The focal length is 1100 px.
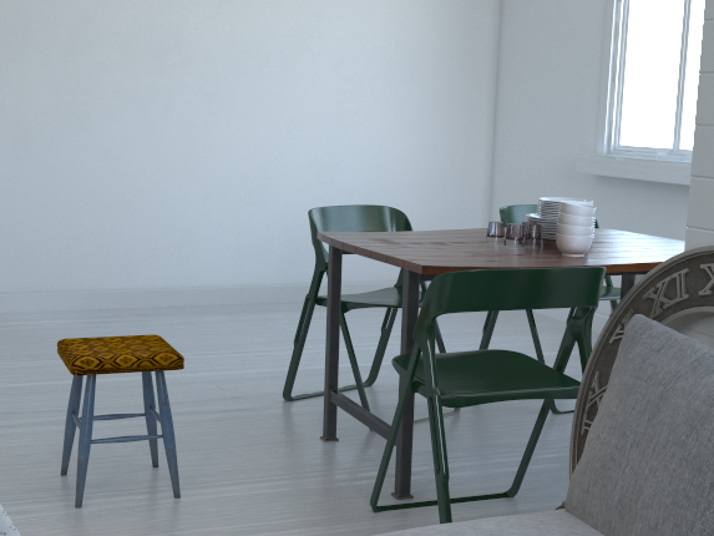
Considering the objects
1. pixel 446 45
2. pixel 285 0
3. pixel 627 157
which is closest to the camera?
pixel 627 157

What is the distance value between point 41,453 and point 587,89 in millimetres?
4768

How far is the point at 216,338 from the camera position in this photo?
23.1 ft

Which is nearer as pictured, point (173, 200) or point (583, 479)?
point (583, 479)

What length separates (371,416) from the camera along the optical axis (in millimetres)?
4506

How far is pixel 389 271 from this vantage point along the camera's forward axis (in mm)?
8785

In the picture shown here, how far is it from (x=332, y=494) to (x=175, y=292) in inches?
161

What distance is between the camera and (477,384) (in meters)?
3.78

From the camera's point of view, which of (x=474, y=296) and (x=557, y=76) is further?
(x=557, y=76)

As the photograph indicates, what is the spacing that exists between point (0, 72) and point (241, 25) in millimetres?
1745

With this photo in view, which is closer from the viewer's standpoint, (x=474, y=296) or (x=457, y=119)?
(x=474, y=296)

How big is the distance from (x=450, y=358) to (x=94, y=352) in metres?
1.32

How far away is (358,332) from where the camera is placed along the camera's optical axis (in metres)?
7.41

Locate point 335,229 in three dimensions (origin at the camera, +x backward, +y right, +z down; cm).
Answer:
(-555, -11, -19)

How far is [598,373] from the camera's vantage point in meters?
3.52

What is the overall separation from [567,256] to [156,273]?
4.27 metres

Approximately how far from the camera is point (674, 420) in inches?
94.4

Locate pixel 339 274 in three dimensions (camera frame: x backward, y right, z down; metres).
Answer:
(-4.85, -0.08, 0.03)

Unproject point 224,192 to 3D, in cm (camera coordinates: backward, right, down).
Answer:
(-816, -98, -56)

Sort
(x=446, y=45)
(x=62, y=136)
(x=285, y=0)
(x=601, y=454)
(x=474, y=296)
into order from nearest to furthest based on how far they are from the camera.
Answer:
(x=601, y=454), (x=474, y=296), (x=62, y=136), (x=285, y=0), (x=446, y=45)

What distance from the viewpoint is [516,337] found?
7445 millimetres

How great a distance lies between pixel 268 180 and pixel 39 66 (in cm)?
185

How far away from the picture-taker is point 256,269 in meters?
8.35
